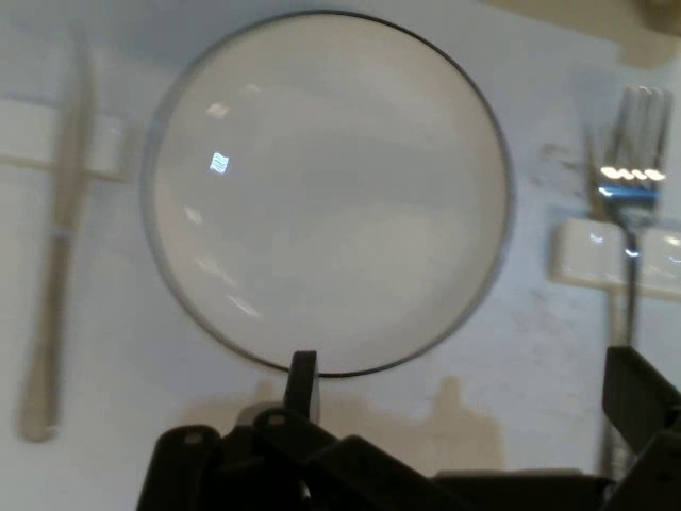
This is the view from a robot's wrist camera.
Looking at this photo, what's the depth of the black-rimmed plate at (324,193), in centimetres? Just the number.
34.7

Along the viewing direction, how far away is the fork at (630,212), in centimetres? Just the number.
33.1

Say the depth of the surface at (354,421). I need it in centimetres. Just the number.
33.5

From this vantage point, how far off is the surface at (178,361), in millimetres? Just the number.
346

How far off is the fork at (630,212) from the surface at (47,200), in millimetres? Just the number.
312

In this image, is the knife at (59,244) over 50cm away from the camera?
no

